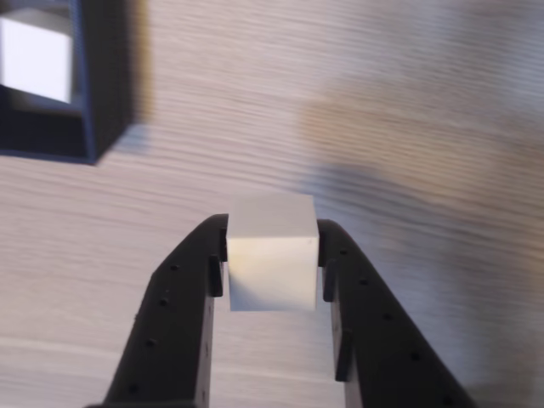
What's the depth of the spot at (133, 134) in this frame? 0.185 m
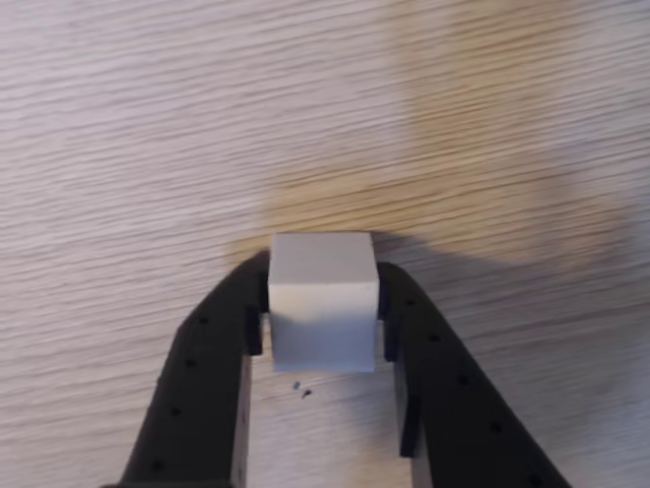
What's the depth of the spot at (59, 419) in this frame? 0.119 m
